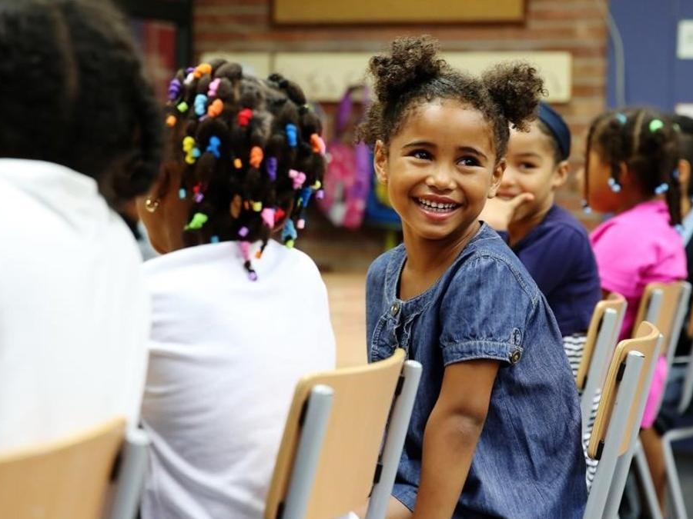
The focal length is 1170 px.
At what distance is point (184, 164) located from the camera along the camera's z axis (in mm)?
1435

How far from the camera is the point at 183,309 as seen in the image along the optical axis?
50.6 inches

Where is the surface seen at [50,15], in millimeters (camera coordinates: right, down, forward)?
(-260, -214, 1025)

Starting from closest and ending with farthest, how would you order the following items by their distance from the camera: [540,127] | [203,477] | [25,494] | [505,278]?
[25,494], [203,477], [505,278], [540,127]

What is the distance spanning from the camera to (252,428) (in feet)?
4.32

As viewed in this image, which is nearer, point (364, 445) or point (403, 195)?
point (364, 445)

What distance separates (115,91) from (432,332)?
684 mm

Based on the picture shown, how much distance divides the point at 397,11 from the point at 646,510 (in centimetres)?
241

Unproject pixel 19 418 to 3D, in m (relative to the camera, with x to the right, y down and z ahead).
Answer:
(-0.27, 0.13, 0.98)

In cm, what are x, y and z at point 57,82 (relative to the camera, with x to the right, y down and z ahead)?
(-25, -15, 101)

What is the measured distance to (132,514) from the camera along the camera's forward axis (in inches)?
40.5

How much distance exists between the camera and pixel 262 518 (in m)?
1.31

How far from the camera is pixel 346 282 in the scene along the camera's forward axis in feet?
15.7

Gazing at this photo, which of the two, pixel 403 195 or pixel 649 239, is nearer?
pixel 403 195

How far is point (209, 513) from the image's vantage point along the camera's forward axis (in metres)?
1.32

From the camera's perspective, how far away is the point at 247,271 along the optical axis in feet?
4.47

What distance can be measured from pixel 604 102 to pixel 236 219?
353cm

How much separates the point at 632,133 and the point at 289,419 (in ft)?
7.00

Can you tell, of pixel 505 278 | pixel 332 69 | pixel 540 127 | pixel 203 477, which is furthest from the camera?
pixel 332 69

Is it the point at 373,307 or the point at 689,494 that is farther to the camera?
the point at 689,494

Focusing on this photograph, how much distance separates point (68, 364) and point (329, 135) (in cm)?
395

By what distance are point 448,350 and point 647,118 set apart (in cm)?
178

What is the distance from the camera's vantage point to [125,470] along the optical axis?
99 cm
